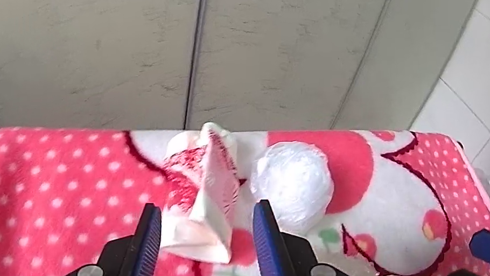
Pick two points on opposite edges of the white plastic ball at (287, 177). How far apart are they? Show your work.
Physical size ≈ 5.6 cm
Opposite edges: (264, 153), (324, 214)
Size in pixels = √((324 − 264)² + (214 − 153)²) = 86 px
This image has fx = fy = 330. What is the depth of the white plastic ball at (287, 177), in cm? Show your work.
Distance = focal length × physical size ÷ size in pixels = 330 × 5.6 ÷ 86 = 21.5 cm
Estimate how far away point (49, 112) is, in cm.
57.2
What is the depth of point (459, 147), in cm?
31.8
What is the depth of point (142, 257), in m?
0.09
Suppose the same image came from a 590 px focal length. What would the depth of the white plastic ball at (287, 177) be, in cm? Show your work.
Distance = focal length × physical size ÷ size in pixels = 590 × 5.6 ÷ 86 = 38.4 cm
